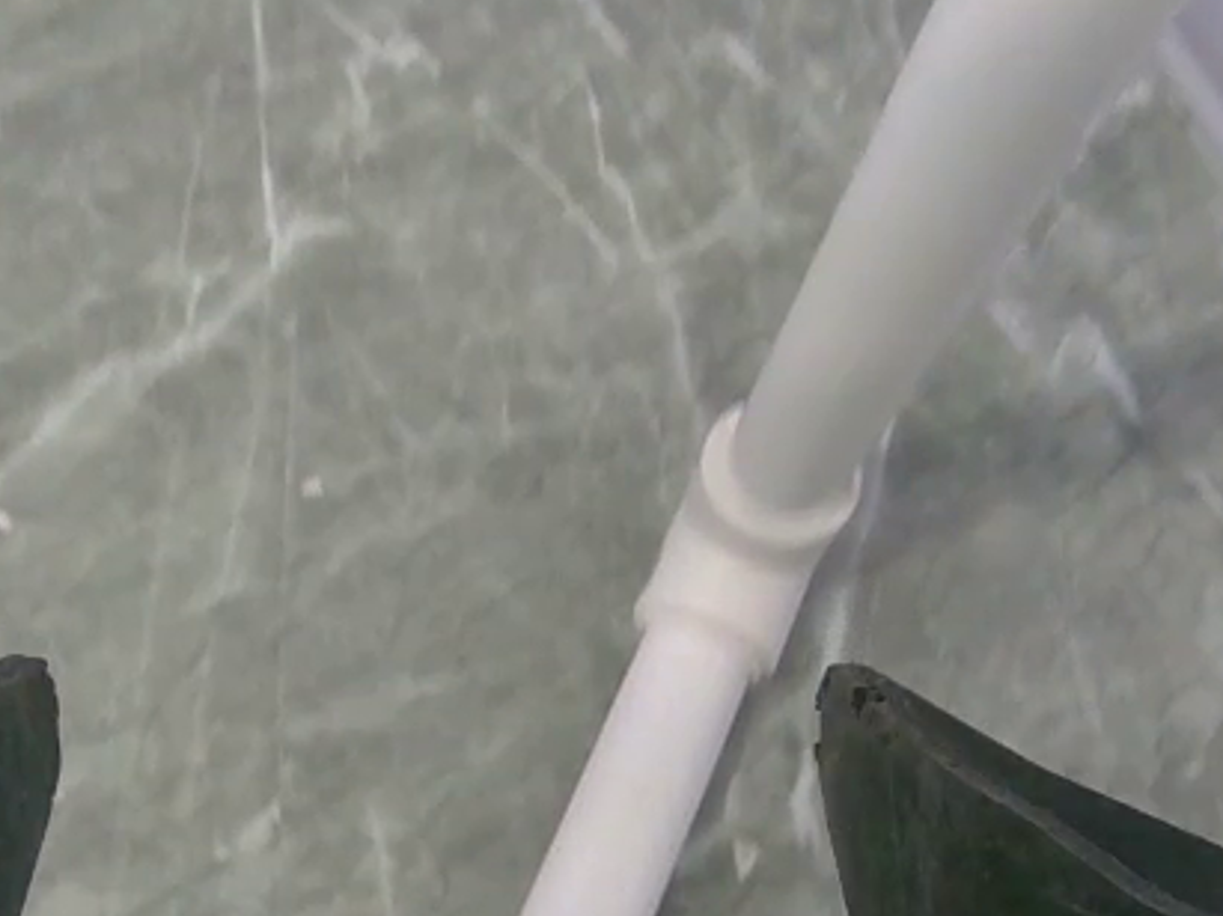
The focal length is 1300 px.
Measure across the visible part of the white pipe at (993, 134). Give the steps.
True size: about 2.5 cm
Endpoints: (901, 71), (1058, 179)
Size in the image = sqrt((1058 - 901)^2 + (179 - 71)^2) = 191 px
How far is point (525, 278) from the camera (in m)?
0.346
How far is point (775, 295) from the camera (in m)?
0.344
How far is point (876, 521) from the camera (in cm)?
31.9
